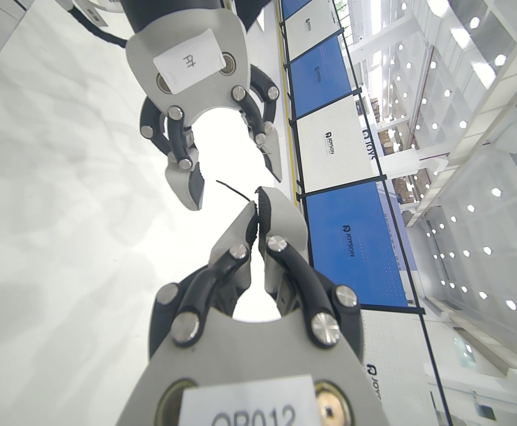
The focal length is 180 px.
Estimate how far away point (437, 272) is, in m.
5.678
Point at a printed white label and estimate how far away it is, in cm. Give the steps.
Location: (196, 58)
Endpoints: (163, 76), (219, 46)
Apparent size = √((219 - 163)² + (76 - 46)²) = 64 px
Actual size ≈ 3.8 cm
Distance from the camera = focal length · actual size / apparent size = 180 · 3.8 / 64 = 10.7 cm
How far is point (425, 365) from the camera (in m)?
1.616
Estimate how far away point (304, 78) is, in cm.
301.4
